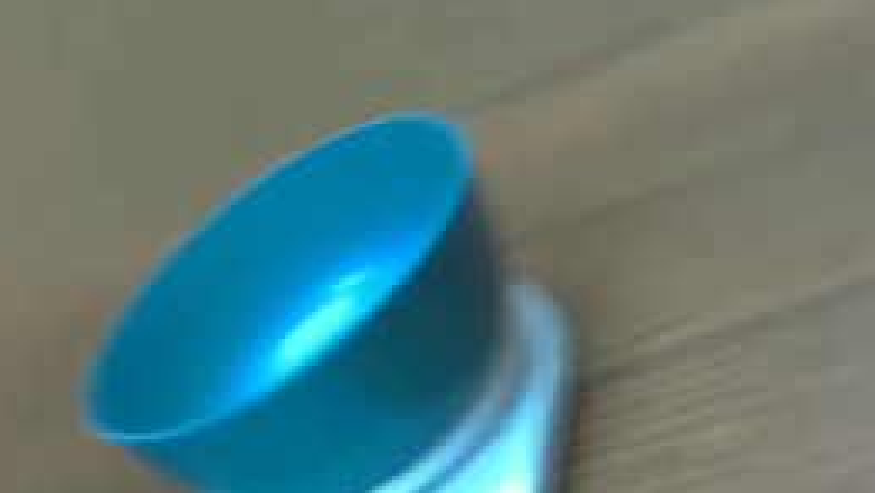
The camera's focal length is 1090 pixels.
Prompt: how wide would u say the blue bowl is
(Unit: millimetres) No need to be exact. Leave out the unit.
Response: 134

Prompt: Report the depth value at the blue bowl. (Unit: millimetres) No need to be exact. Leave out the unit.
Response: 330

